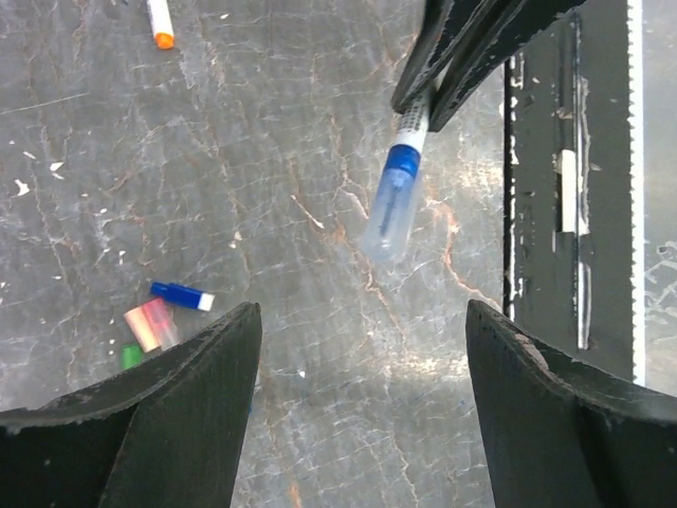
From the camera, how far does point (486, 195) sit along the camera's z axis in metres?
0.364

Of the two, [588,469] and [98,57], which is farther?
[98,57]

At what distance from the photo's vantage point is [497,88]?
36.9cm

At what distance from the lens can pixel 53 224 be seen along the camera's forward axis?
318 mm

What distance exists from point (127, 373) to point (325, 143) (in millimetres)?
276

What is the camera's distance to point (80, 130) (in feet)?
1.060

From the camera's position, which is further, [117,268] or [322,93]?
[322,93]

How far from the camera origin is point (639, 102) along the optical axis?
0.385 meters

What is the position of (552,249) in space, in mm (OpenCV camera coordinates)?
(179, -4, 370)

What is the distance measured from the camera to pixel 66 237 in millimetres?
319

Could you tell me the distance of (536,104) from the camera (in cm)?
37.3

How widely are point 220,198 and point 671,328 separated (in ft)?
1.291

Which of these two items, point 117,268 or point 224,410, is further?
point 117,268

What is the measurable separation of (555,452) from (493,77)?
355mm

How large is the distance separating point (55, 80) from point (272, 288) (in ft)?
0.669

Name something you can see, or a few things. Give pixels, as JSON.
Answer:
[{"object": "orange-tipped pen", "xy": [160, 19]}]

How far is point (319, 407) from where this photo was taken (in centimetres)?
33.8

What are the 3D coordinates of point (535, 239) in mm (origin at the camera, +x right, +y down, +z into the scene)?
(163, -12, 369)
